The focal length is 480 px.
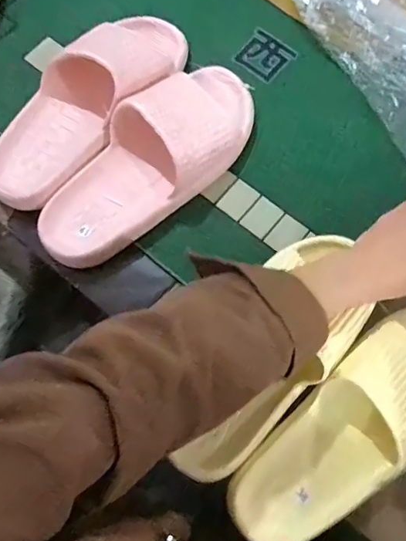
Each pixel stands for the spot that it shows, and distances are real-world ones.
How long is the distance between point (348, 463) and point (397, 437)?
0.06m

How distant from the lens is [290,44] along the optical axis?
56.2cm

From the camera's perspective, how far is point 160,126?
1.506ft

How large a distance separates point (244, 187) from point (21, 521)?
375mm

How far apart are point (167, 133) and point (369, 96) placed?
232 millimetres

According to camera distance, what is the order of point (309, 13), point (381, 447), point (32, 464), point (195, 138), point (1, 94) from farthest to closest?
point (1, 94), point (309, 13), point (195, 138), point (381, 447), point (32, 464)

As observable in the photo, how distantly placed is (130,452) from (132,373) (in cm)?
4.4

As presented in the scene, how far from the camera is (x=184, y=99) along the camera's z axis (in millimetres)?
493

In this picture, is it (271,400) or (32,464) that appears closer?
(32,464)

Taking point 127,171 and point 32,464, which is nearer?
point 32,464

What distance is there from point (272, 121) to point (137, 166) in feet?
0.50

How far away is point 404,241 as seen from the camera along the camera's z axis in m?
0.42

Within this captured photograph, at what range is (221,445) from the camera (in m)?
0.40

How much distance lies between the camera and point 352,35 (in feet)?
1.79

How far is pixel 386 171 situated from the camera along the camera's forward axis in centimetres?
48.5

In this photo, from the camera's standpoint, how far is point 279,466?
1.308 feet

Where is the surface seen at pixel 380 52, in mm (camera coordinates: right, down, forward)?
(198, -242, 537)

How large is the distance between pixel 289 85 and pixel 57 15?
11.66 inches

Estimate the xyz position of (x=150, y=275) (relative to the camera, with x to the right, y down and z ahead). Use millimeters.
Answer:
(-50, 5, 480)

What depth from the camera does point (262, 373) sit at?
34.0 centimetres

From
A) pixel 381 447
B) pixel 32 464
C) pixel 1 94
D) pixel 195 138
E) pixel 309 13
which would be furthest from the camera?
pixel 1 94

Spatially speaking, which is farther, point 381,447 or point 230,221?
point 230,221

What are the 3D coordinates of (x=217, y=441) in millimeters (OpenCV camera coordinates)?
(13, 146, 405)
